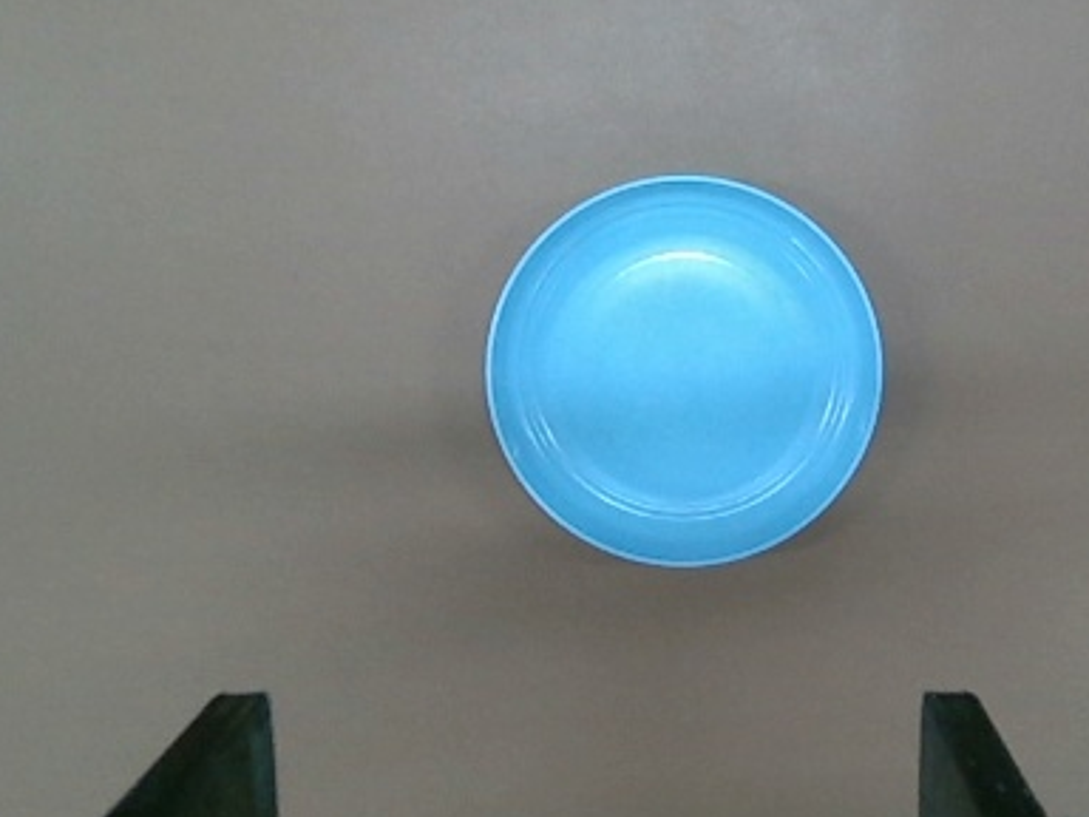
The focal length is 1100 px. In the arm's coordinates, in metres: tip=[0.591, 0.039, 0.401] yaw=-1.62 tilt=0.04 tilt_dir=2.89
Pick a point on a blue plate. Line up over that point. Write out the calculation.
Blue plate: pixel (682, 358)
Going straight down, the gripper lands at: (656, 324)
Gap right in the image ≈ 0.013 m
Gap up in the image ≈ -0.018 m
Image right, in the arm's axes = (cos(yaw), sin(yaw)) = (cos(-1.62), sin(-1.62)) = (-0.049, -0.999)
Image up, in the arm's axes = (-sin(yaw), cos(yaw)) = (0.999, -0.049)
Move = gap right × image right + gap up × image up = 0.013 × (-0.049, -0.999) + (-0.018) × (0.999, -0.049) = (-0.019, -0.012) m
New position = tip + move = (0.591, 0.039) + (-0.019, -0.012) = (0.572, 0.027) m
Length of the move = √((-0.019)² + (-0.012)²) = 0.022 m
Already lined up (within 0.02 m)? 0.022 ≥ 0.02, so no
